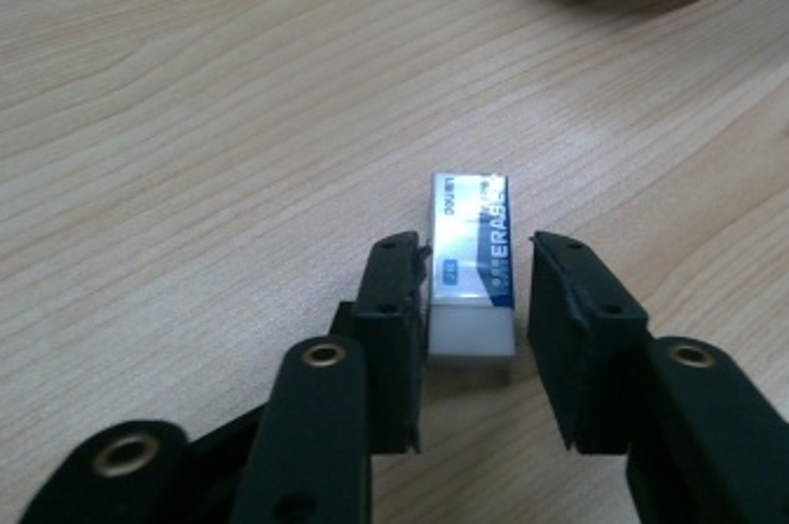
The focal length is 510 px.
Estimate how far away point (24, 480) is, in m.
0.097
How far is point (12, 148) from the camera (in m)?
0.134
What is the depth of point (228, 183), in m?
0.129
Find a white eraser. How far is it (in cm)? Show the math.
Pixel: (471, 298)
Opposite edges: (472, 176), (472, 366)
Size in the image = 366 - 176 = 190 px
Real size ≈ 3.7 cm
Distance from the camera = focal length × real size / size in the image = 510 × 3.7 / 190 = 9.9 cm
